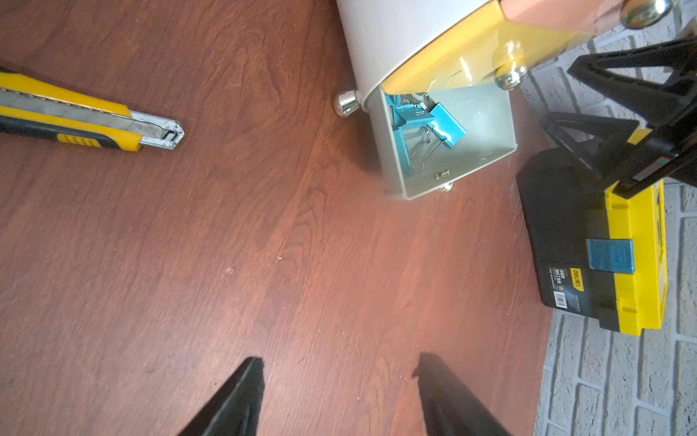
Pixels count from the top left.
Per the end effector's camera, does it need to go up or down to point at the yellow-and-black utility knife at <114, 132>? Return JSON.

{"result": "up"}

What distance is the yellow-and-black utility knife at <114, 132> from the camera at, in inches? Return JSON.

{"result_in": 6.2}

need to line the fingers up with the yellow-and-black utility knife at <114, 132>, which way, left or right? Return JSON.

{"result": "left"}

